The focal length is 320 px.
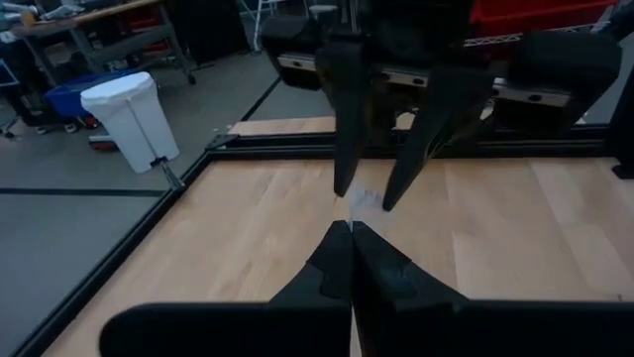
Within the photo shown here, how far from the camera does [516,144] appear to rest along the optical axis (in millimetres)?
532

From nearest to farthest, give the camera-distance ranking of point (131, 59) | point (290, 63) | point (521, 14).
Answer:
point (290, 63) < point (521, 14) < point (131, 59)

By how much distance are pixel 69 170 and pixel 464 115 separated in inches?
126.79

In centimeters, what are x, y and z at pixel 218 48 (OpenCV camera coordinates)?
(-135.3, -178.9, 428.6)

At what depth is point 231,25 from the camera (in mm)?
4301

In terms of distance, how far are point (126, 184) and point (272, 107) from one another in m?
1.350

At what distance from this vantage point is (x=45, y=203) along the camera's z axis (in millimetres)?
2242

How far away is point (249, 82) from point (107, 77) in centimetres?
137.7

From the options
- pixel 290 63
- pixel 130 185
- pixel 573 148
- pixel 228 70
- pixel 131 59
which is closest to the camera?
pixel 290 63

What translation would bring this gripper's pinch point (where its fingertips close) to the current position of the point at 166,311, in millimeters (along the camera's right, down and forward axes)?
(-27, -5, -75)

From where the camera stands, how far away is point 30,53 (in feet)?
9.393

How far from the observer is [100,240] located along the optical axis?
71.47 inches

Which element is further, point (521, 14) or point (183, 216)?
point (521, 14)

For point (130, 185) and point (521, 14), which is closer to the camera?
point (521, 14)

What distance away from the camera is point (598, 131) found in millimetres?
509

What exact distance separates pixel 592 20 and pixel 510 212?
5.173 feet

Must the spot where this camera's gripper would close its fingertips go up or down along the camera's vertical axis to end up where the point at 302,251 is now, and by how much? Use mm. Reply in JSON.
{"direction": "down", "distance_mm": 78}

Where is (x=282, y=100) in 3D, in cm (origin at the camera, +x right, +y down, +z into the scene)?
(-34.2, -75.9, 302.0)

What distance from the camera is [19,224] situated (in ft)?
6.844

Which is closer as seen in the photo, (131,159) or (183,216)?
(183,216)

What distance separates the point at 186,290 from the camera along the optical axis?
42.7 centimetres

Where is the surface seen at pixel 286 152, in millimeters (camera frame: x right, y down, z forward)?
(-65, -58, 642)

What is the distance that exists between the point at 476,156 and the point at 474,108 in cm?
41.9

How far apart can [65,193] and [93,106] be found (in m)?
0.753

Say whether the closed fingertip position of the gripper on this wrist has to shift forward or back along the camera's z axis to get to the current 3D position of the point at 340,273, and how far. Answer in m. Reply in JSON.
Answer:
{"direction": "back", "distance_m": 0.041}

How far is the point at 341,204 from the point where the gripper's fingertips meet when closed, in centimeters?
40.2

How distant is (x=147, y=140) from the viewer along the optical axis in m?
2.326
